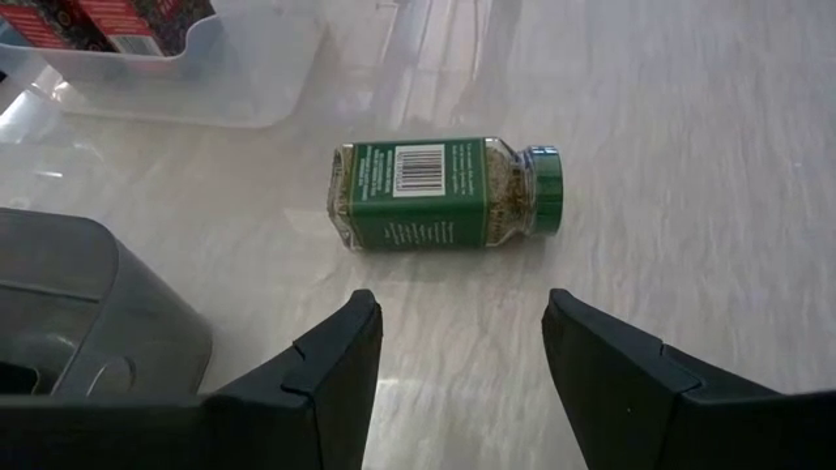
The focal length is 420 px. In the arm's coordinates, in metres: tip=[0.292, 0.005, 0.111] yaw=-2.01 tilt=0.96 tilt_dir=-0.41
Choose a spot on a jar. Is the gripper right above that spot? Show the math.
Jar: at (444, 193)
Going straight down, the gripper lands at: (455, 404)
Gap right in the picture ≈ -0.003 m
Gap up in the picture ≈ 0.078 m
Picture right, in the arm's axes = (cos(yaw), sin(yaw)) = (cos(-2.01), sin(-2.01)) = (-0.425, -0.905)
Picture up, in the arm's axes = (-sin(yaw), cos(yaw)) = (0.905, -0.425)
Move = gap right * picture right + gap up * picture up = -0.003 * (-0.425, -0.905) + 0.078 * (0.905, -0.425) = (0.072, -0.030) m
Goal = tip + move = (0.292, 0.005) + (0.072, -0.030) = (0.364, -0.025) m
Length of the move = sqrt(0.072^2 + (-0.030)^2) = 0.078 m
Lined up (within 0.02 m)? 0.078 >= 0.02, so no
